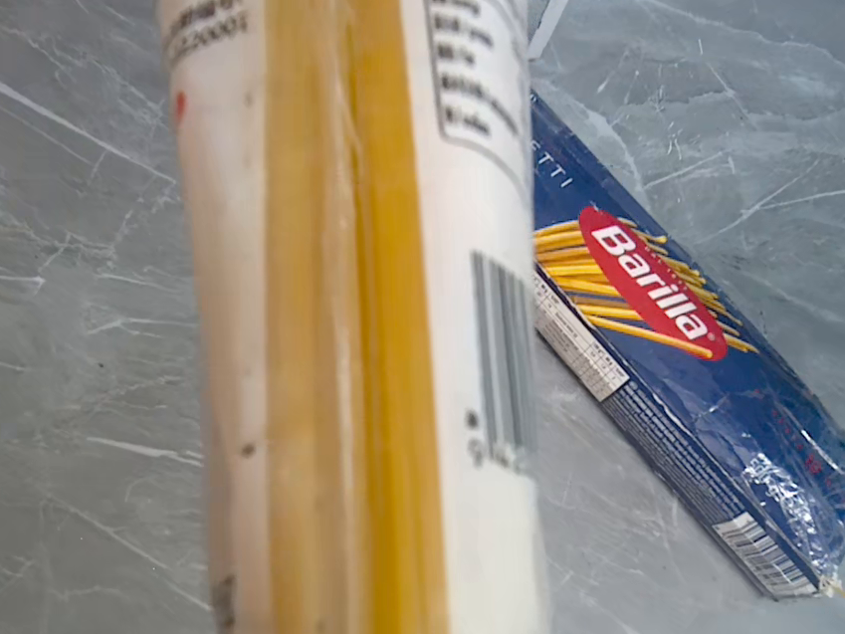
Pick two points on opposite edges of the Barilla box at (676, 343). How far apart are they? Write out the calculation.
Physical size: about 7.5 cm
Edge pixels: (603, 408), (729, 297)
Size in the image = sqrt((729 - 603)^2 + (408 - 297)^2) = 168 px
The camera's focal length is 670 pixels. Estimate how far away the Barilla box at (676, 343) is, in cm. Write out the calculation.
Depth = focal length * physical size / size in the image = 670 * 7.5 / 168 = 29.9 cm
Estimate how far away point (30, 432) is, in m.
0.249
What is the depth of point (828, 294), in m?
0.371
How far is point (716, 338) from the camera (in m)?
0.284
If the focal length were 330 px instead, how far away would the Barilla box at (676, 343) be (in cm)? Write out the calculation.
Depth = focal length * physical size / size in the image = 330 * 7.5 / 168 = 14.7 cm
